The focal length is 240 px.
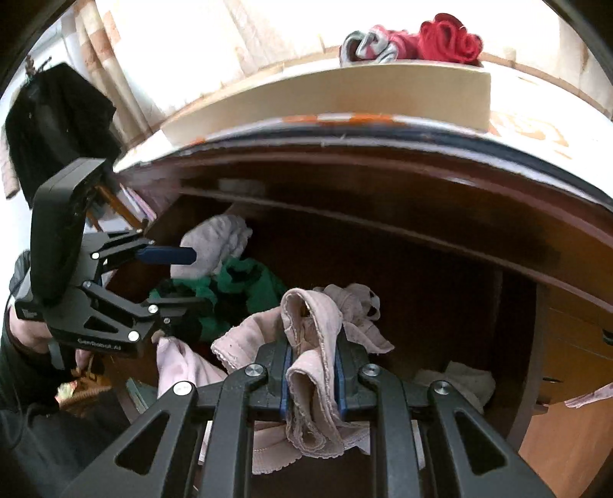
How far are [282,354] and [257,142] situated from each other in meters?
0.11

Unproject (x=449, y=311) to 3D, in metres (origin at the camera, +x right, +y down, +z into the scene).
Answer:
(0.126, 0.044, 0.180)

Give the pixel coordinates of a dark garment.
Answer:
[58, 126]

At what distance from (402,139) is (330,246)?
0.19 metres

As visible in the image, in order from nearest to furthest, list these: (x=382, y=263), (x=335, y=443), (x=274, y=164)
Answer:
(x=335, y=443), (x=274, y=164), (x=382, y=263)

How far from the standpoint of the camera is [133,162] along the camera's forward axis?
11.98 inches

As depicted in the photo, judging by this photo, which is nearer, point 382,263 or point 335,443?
point 335,443

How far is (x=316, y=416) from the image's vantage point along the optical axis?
73 millimetres

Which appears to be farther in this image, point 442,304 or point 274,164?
point 442,304

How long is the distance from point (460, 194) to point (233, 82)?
0.92 m

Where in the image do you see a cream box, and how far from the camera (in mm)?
[344,96], 89 mm

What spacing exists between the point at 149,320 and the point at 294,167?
13.8 centimetres

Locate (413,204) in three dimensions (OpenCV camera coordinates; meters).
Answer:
(0.044, -0.024, 0.090)

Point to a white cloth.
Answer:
[459,383]

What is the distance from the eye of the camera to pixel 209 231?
0.26 m

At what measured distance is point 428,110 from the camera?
2.91 inches

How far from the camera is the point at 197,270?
0.795ft

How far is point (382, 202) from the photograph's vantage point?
9.9 cm

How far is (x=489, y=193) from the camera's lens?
62 millimetres

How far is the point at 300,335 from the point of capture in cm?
9.5
